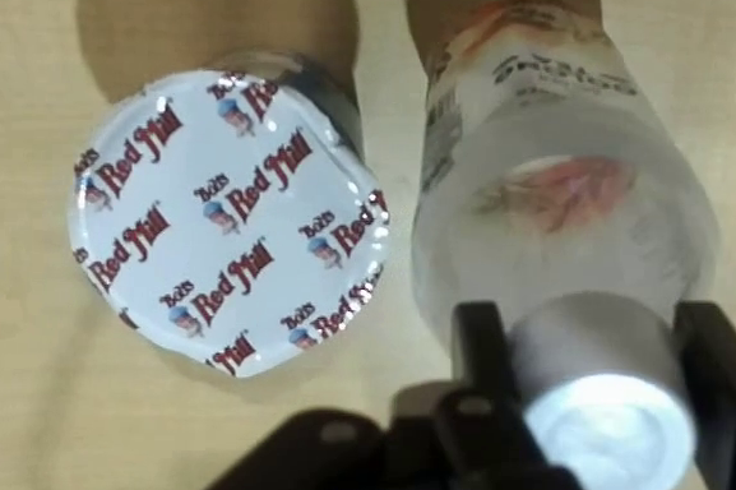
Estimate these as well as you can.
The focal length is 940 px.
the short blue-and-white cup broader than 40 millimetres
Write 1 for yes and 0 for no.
1
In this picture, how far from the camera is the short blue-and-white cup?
Around 285 millimetres.
